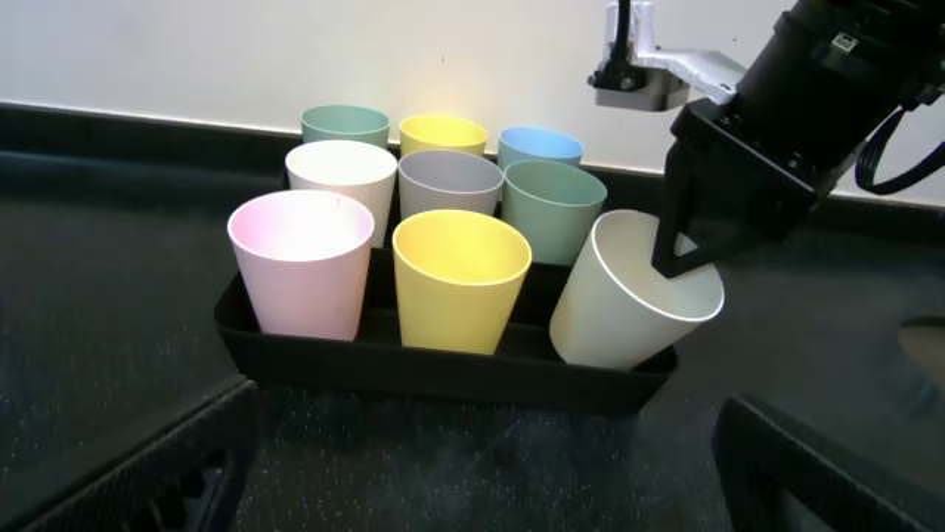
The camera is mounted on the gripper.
If someone slid the black tray at [523, 377] over to the yellow cup at [461, 250], would it travel up or down in the frame? up
For the yellow cup at [461, 250] to end up at the pink cup at [300, 229], does it shift right or left? left
Compared to the black tray at [523, 377], does the pink cup at [300, 229] lie to the left or the right in this wrist-camera image? left
